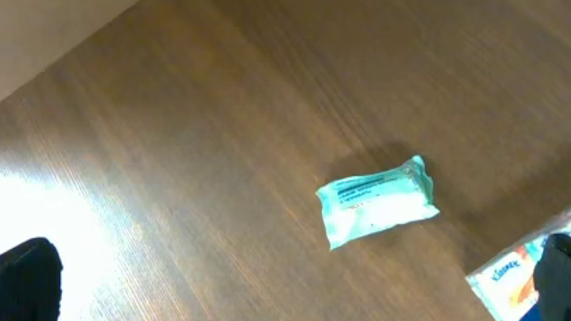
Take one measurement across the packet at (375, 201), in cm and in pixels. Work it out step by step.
Actual size: about 11.5 cm
Endpoints: (324, 218), (432, 183)
Size in pixels = sqrt((432 - 324)^2 + (218 - 183)^2) = 114 px
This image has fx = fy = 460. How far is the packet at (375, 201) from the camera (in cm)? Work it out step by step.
Distance = focal length * actual size / size in pixels = 460 * 11.5 / 114 = 46.4 cm
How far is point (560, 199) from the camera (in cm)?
47.3
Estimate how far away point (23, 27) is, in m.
0.535
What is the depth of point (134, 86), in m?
0.575
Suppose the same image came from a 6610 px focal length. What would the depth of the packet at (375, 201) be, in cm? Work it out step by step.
Distance = focal length * actual size / size in pixels = 6610 * 11.5 / 114 = 666.8 cm
